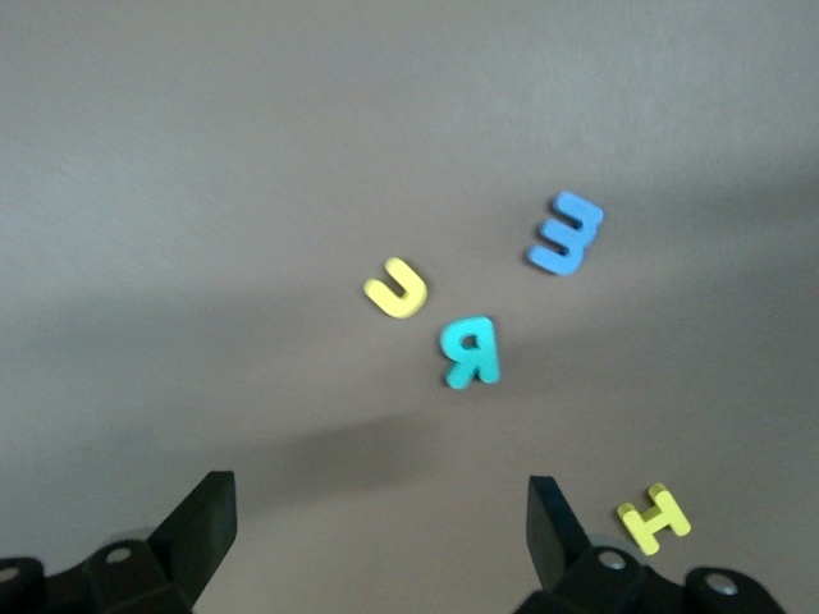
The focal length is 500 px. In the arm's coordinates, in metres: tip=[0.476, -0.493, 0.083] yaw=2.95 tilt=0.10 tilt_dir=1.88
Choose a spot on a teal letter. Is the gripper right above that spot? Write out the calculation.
Teal letter: at (474, 361)
Where the gripper would land: (384, 400)
Offset right in the picture ≈ 0.046 m
Offset up in the picture ≈ 0.022 m
Picture right, in the arm's axes = (cos(yaw), sin(yaw)) = (cos(2.95), sin(2.95)) = (-0.982, 0.190)
Picture up, in the arm's axes = (-sin(yaw), cos(yaw)) = (-0.190, -0.982)
Move = offset right × picture right + offset up × picture up = 0.046 × (-0.982, 0.190) + 0.022 × (-0.190, -0.982) = (-0.049, -0.013) m
Target = tip + move = (0.476, -0.493) + (-0.049, -0.013) = (0.427, -0.506) m
Length of the move = √((-0.049)² + (-0.013)²) = 0.051 m
Lined up (within 0.02 m)? 0.051 ≥ 0.02, so no
